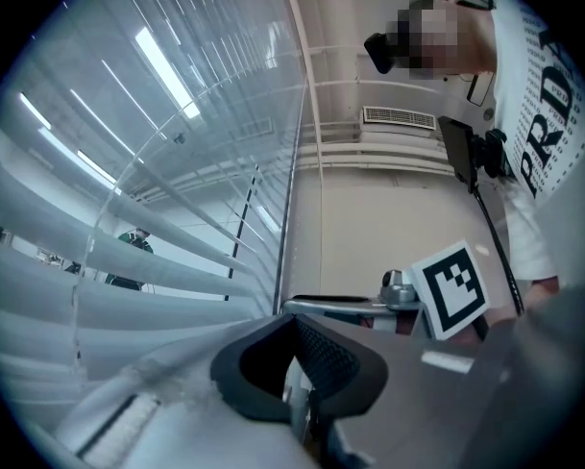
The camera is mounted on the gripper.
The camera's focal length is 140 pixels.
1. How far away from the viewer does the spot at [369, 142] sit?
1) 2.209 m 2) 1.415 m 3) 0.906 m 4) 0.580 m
2)
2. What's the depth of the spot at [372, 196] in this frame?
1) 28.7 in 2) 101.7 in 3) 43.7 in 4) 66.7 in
4)
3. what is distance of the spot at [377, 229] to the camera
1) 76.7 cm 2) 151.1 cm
2)
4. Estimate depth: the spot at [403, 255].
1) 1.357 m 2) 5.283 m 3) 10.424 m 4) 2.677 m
1)
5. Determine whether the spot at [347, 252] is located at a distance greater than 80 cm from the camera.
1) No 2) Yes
2)
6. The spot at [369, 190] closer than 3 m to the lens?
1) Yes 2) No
1)
